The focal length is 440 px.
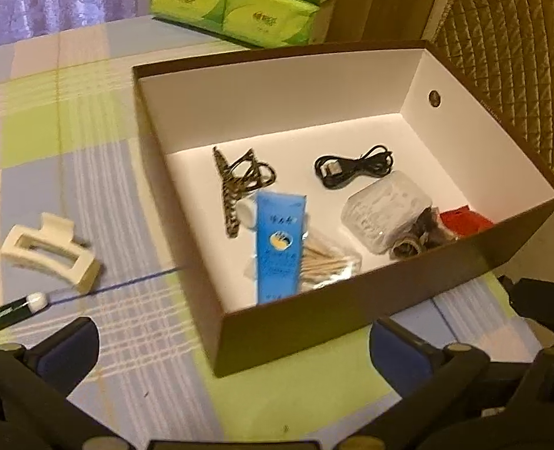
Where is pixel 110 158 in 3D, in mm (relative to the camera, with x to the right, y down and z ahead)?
(-175, -71, 438)

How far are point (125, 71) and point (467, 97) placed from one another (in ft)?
1.397

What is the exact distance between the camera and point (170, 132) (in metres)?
0.427

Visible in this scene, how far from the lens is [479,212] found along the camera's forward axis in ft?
1.536

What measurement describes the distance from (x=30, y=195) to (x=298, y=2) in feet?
1.338

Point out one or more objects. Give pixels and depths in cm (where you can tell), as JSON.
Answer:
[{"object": "black cable", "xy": [352, 167]}, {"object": "blue tube", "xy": [277, 248], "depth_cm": 36.7}, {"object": "white cap", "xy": [37, 300], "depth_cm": 32.1}, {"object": "red packet", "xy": [467, 222], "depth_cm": 43.4}, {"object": "clear case", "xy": [384, 210]}]

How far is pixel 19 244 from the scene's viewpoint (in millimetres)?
334

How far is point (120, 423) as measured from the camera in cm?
28.7

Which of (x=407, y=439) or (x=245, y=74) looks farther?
(x=245, y=74)

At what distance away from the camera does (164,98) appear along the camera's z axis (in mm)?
390

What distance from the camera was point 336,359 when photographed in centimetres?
34.8

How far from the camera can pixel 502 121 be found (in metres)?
0.404

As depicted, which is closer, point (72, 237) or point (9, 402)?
point (9, 402)

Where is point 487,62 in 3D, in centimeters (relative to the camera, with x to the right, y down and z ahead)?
(42.7, -31.9, 76.5)

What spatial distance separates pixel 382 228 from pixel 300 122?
167 mm

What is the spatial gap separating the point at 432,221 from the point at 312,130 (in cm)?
18.9

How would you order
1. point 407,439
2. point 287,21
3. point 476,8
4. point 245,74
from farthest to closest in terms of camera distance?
point 476,8, point 287,21, point 245,74, point 407,439

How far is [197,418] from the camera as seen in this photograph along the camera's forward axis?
301mm
